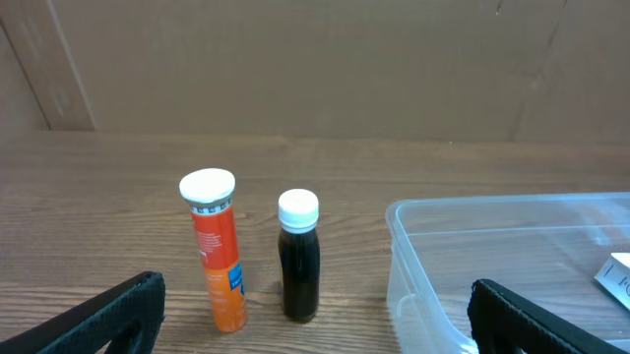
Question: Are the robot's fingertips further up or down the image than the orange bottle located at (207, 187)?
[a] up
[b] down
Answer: b

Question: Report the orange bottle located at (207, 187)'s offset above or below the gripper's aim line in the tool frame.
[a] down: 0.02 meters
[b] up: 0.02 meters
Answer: a

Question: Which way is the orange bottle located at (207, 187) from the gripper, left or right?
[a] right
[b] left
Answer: b

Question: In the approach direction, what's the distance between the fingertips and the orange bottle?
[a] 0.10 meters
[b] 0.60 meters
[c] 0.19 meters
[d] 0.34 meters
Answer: a

